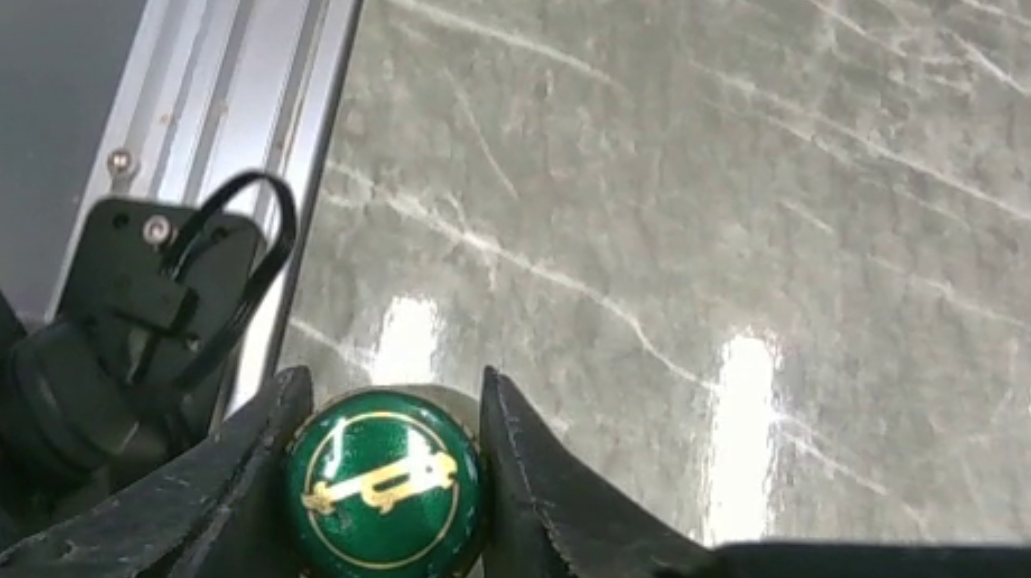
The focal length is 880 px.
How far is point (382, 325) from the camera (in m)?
0.313
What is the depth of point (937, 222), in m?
0.294
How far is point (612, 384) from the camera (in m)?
0.294
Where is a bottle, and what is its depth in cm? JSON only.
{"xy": [395, 487], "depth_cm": 9.3}
